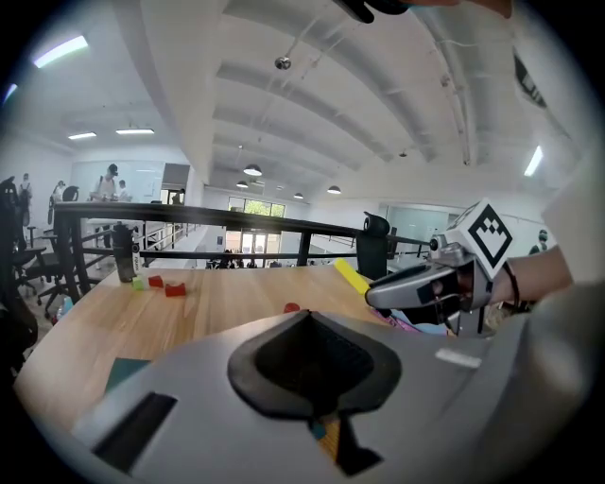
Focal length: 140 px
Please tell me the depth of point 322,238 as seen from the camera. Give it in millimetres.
6420 millimetres
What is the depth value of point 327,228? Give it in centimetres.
102.1 centimetres
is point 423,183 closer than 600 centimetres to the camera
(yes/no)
yes
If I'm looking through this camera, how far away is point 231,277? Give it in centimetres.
54.0 centimetres
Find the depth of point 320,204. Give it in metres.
6.673 metres
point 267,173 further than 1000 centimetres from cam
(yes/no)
no
